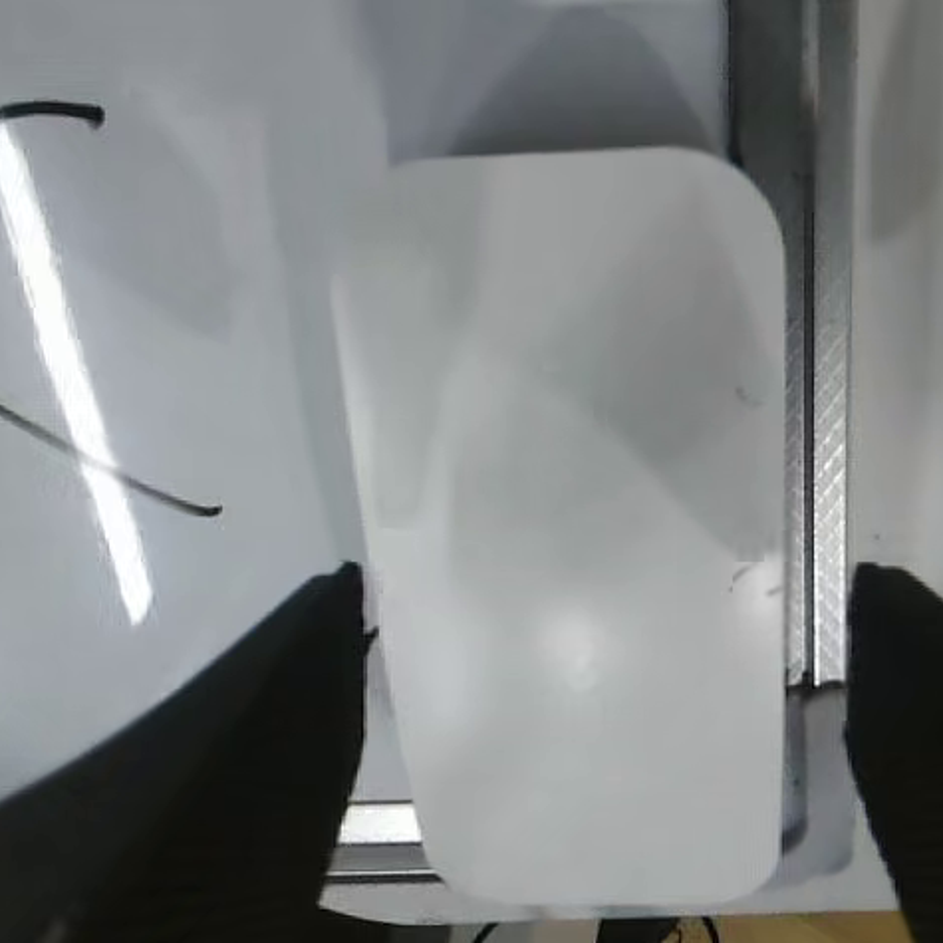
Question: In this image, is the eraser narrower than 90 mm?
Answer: Yes

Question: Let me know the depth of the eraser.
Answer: 137 mm

